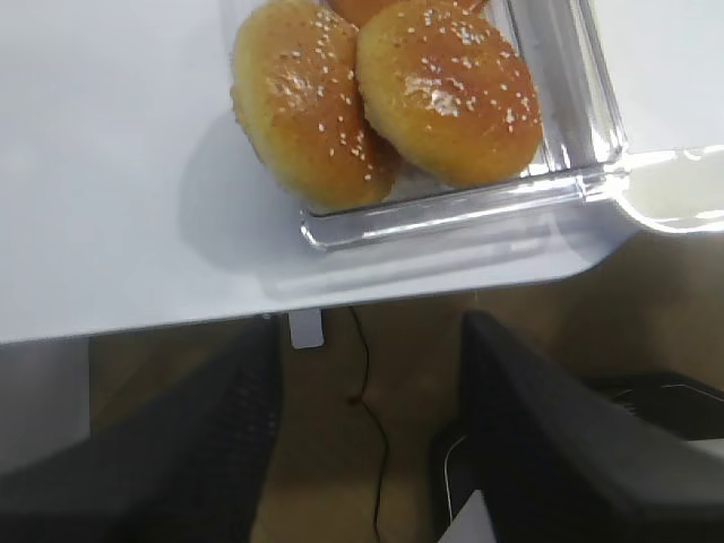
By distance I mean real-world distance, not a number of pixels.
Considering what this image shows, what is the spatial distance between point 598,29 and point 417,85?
0.10 m

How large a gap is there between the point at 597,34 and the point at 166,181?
0.22 meters

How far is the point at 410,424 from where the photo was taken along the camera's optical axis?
42.36 inches

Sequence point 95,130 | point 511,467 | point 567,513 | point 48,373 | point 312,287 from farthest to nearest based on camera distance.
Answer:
point 48,373 > point 95,130 > point 312,287 > point 511,467 > point 567,513

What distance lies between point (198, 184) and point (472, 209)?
146 millimetres

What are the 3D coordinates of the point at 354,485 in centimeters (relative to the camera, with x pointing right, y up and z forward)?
(-1.7, -46.2, 107.2)

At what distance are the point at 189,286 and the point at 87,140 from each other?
0.10 metres

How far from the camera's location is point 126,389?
1101mm

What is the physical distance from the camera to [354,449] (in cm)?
107.9

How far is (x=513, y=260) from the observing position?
0.877ft

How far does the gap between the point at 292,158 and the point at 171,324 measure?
0.401ft

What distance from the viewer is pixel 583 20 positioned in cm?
26.0

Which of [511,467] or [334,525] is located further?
[334,525]

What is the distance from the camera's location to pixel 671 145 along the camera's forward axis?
26.8 cm

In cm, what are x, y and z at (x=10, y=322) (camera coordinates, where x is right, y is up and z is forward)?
(-18.0, -3.9, 28.5)

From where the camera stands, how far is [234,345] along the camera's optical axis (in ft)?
0.33

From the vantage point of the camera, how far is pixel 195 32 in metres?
0.31

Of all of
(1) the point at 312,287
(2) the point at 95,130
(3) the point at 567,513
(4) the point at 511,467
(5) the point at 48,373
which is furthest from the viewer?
(5) the point at 48,373

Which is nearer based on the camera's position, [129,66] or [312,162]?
[312,162]

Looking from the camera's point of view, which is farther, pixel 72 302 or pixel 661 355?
pixel 661 355

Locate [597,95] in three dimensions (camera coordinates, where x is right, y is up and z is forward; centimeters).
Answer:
(10.2, 6.5, 24.2)

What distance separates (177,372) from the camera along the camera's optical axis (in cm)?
109.6

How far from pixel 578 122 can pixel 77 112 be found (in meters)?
0.26
